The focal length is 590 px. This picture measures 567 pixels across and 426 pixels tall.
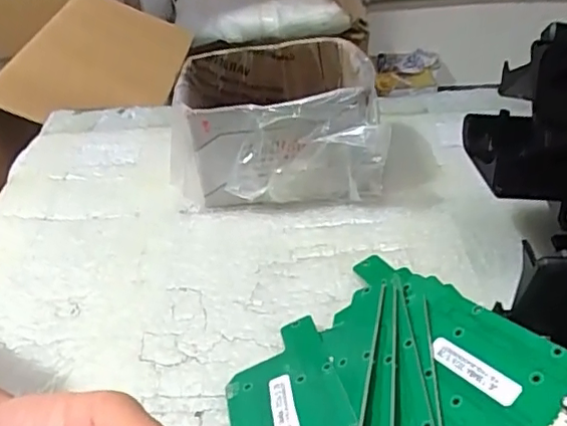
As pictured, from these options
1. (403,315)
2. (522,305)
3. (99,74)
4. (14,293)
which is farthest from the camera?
(99,74)

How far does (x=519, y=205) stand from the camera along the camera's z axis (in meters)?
0.390

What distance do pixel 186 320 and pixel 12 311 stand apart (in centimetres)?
10.4

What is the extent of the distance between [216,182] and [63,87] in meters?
0.804

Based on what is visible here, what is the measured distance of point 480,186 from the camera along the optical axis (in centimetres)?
40.2

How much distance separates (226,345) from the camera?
31.9 centimetres

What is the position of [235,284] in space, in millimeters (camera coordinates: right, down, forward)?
(-29, 43, 354)

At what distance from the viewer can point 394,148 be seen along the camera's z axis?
18.45 inches

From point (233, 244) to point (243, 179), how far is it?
45 mm

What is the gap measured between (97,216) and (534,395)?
300 millimetres

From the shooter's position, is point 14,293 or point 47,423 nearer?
point 47,423

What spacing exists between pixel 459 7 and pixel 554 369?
1805mm

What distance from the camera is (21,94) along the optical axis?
1122 millimetres

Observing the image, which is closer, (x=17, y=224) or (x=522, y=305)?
(x=522, y=305)

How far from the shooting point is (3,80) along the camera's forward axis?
115.6 cm

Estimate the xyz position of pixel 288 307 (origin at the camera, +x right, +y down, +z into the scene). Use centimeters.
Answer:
(0.3, 5.5, 34.0)

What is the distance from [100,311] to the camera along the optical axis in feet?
1.128

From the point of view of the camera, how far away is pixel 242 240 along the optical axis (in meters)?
0.384

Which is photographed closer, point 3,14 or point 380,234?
point 380,234

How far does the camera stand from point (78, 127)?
0.505 meters

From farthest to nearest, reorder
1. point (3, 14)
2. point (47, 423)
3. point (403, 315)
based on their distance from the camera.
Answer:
1. point (3, 14)
2. point (403, 315)
3. point (47, 423)

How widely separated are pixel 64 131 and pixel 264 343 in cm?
29.0

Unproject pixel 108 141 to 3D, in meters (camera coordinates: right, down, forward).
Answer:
(-0.144, -0.059, 0.484)
